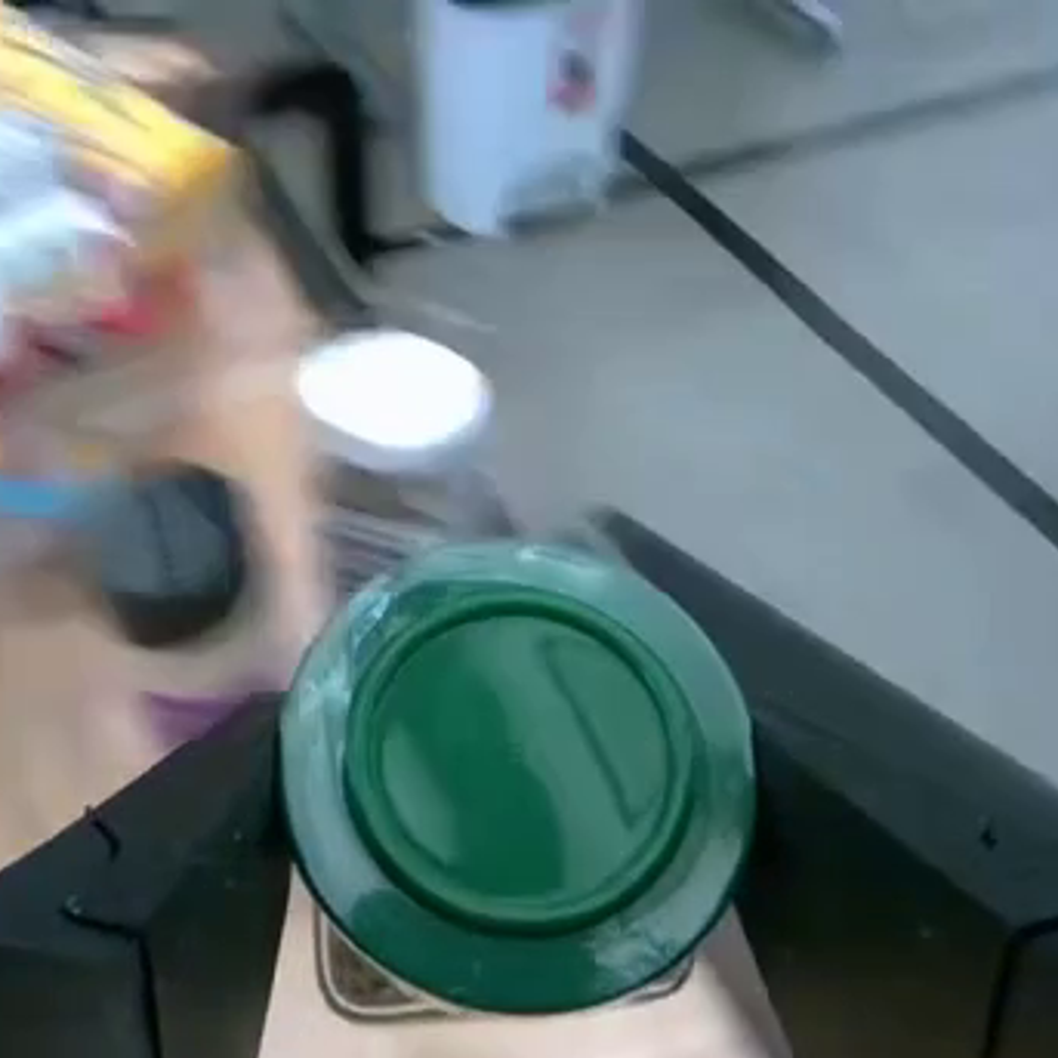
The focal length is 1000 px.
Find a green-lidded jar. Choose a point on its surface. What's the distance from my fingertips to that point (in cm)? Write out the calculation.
Where the fingertips would meet: at (499, 729), depth ≈ 10.9 cm
Green-lidded jar: at (513, 769), depth ≈ 9.0 cm
Forward = object depth - fingertip depth = 9.0 - 10.9 = -1.9 cm
Right of the fingertips ≈ -0.1 cm
Down from the fingertips ≈ 0.0 cm
Distance = √(forward² + right² + down²) = √((-1.9)² + (-0.1)² + 0.0²) = 1.9 cm
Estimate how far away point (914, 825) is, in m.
0.072
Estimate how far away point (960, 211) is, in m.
2.044
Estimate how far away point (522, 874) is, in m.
0.087
